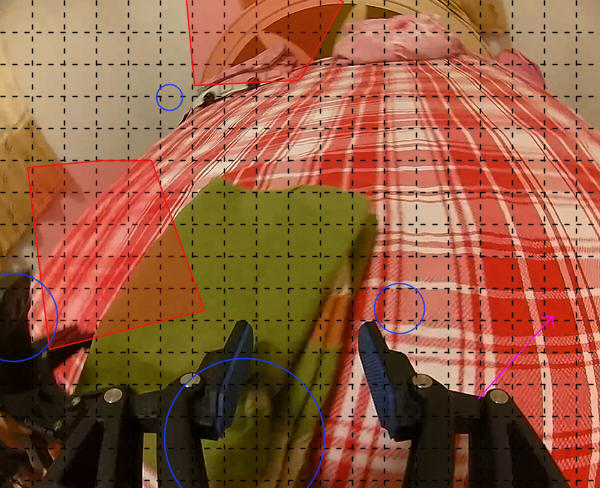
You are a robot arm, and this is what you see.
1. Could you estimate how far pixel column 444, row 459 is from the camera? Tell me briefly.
About 40 mm from the camera.
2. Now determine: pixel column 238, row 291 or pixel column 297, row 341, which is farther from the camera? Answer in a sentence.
Pixel column 238, row 291 is farther.
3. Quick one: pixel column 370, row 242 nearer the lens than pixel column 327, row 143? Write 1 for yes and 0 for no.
1
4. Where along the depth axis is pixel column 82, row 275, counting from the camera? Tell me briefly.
Depth: 392 mm.
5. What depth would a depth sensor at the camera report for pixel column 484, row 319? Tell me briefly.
Around 141 mm.
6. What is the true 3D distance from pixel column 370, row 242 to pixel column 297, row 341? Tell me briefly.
108 mm or so.
